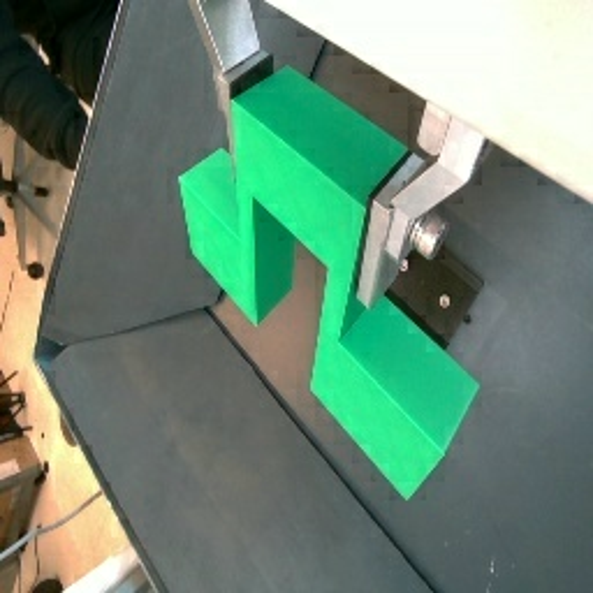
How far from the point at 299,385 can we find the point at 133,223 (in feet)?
0.873

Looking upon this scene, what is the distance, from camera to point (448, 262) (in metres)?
0.368

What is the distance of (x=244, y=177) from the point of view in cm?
14.9

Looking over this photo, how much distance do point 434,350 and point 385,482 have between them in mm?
305

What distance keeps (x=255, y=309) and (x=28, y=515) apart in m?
3.893

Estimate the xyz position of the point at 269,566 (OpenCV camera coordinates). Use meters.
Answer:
(-0.022, 0.223, 0.395)

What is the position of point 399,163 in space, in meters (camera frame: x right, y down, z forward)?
(0.037, -0.033, 0.121)

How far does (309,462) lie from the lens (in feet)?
1.457

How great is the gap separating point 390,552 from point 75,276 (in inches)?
18.33

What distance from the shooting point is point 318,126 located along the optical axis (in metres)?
0.129

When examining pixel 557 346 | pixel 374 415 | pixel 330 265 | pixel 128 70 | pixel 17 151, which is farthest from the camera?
pixel 17 151

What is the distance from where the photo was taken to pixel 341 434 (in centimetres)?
44.1

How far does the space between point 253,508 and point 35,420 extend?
3.125m

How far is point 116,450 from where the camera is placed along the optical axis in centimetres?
44.4

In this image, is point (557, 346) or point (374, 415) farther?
point (557, 346)

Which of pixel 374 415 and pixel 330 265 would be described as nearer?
pixel 330 265

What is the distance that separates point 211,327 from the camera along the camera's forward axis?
1.709 ft

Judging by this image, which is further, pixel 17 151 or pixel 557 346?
pixel 17 151

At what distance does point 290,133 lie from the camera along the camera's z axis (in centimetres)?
12.6

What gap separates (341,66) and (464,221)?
0.196 meters

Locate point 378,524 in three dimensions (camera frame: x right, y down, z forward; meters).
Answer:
(0.104, 0.202, 0.423)

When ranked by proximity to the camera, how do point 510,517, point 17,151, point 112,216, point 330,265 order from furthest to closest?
1. point 17,151
2. point 112,216
3. point 510,517
4. point 330,265

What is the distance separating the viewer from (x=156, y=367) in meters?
0.493
